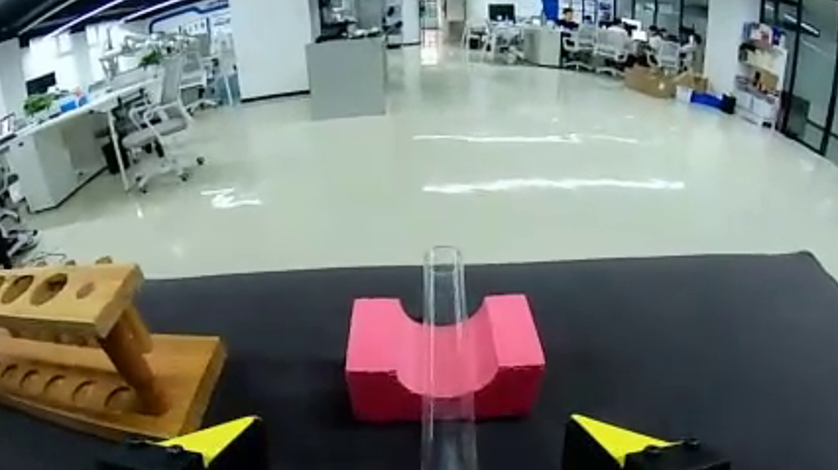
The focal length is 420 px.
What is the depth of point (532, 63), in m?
5.548
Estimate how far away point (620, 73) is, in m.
5.222
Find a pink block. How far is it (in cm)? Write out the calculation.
Pixel: (388, 345)
Edge pixels: (346, 361), (543, 356)
Span in the image = sqrt((543 - 346)**2 + (361 - 356)**2) = 197 px
Real span ~ 7.9 cm
Depth = focal length * real span / span in the image = 420 * 7.9 / 197 = 16.8 cm
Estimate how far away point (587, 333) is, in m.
0.223
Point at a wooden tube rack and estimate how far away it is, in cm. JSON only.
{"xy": [83, 378], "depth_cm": 16.9}
